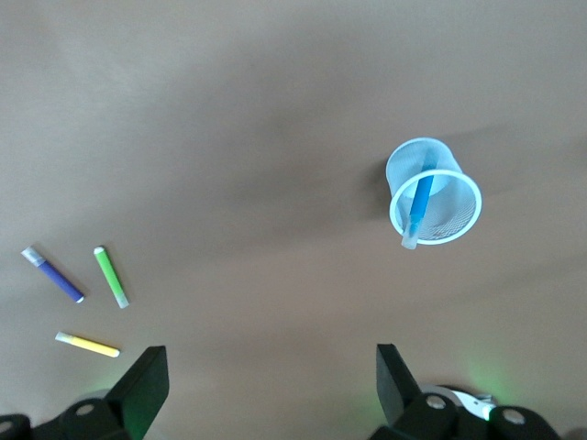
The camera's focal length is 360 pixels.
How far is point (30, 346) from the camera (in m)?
0.787
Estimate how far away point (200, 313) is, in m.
0.647
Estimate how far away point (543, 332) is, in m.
0.557
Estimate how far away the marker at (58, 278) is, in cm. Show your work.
True span ≈ 13.1 cm
Endpoints: (25, 249), (82, 300)
Span in pixels = √((82 − 25)² + (300 − 249)²) = 76 px
Depth = focal length × true span ÷ span in pixels = 360 × 13.1 ÷ 76 = 62.1 cm
